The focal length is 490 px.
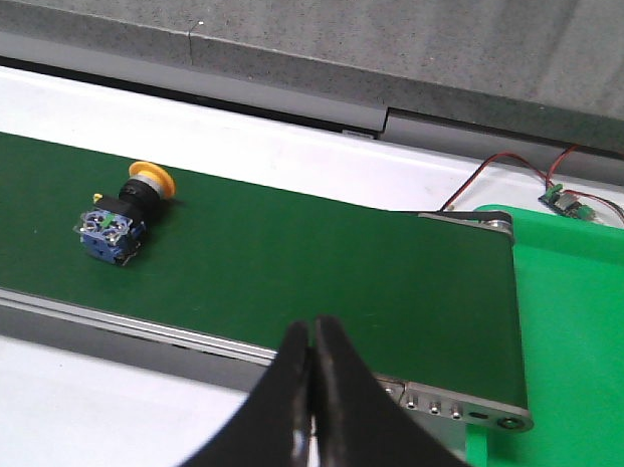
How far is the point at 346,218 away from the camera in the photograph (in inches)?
15.57

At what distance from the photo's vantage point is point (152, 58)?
1.808ft

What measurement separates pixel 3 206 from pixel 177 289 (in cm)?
15.6

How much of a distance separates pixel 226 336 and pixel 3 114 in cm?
42.7

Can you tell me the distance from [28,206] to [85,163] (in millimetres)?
60

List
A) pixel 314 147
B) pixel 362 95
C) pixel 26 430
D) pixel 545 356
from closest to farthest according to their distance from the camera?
pixel 26 430 → pixel 545 356 → pixel 362 95 → pixel 314 147

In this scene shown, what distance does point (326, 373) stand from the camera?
88 millimetres

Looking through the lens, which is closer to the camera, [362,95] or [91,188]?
[91,188]

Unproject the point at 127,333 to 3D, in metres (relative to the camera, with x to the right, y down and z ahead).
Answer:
(-0.121, 0.066, 0.327)

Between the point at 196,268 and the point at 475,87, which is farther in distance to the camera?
the point at 475,87

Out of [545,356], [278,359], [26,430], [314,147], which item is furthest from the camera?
[314,147]

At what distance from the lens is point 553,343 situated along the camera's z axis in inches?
15.68

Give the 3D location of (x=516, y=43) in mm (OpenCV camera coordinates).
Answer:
(233, -216, 557)

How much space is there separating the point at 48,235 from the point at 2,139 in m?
0.125

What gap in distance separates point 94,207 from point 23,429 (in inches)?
6.11

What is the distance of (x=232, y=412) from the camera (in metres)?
0.353

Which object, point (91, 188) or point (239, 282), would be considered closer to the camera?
point (239, 282)

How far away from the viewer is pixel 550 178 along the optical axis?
529mm

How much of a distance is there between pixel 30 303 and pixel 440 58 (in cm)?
44.3

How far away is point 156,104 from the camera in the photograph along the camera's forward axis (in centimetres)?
59.1

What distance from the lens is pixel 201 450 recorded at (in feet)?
0.220

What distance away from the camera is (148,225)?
37.7 cm

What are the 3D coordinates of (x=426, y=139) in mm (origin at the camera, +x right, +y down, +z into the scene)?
(131, -108, 559)
